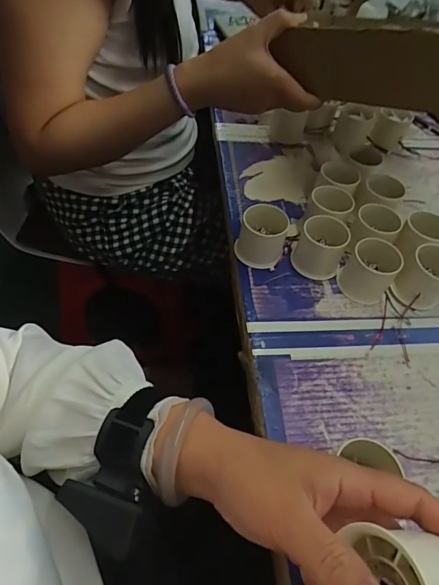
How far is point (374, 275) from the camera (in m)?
0.42
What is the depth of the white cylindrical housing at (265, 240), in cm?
45.5
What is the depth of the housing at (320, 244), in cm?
45.5
